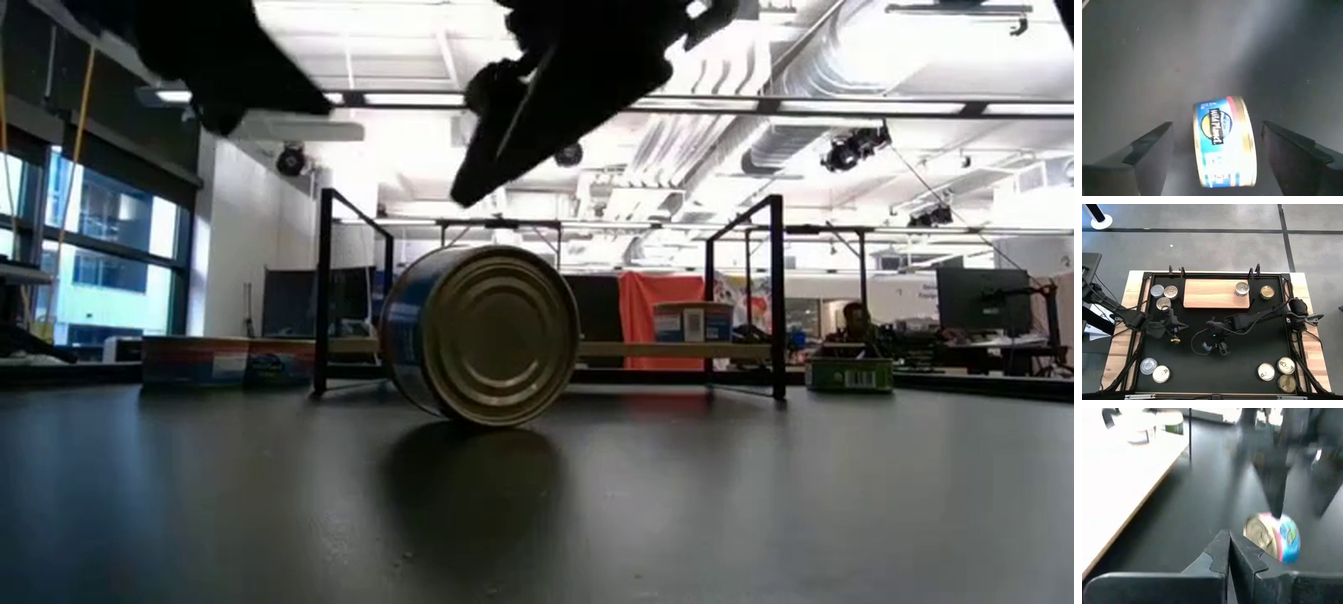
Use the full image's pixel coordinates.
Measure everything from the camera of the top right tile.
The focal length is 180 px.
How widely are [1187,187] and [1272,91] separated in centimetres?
15.7

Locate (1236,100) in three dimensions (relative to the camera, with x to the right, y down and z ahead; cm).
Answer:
(1.9, 0.2, 14.1)

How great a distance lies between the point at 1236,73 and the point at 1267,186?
0.464 ft

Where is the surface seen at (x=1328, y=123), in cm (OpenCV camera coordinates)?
(14.7, 3.3, 23.1)

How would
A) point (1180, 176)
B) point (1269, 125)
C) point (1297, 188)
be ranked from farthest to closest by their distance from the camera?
point (1180, 176)
point (1269, 125)
point (1297, 188)

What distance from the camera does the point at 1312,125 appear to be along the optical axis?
0.23m

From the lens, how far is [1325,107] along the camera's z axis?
23.5 centimetres

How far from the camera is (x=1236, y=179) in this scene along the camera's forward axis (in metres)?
0.13

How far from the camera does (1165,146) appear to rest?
0.09m

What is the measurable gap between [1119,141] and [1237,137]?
15.0 cm

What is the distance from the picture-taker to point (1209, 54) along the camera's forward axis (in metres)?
0.24

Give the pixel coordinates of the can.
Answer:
(1224,138)

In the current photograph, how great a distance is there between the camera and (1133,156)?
62 millimetres

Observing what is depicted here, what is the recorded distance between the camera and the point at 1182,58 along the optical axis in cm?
23.2

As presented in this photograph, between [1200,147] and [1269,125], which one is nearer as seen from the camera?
[1269,125]

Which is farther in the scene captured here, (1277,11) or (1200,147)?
(1277,11)

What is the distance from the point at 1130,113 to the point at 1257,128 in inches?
6.16

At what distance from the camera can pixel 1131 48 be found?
0.23 metres
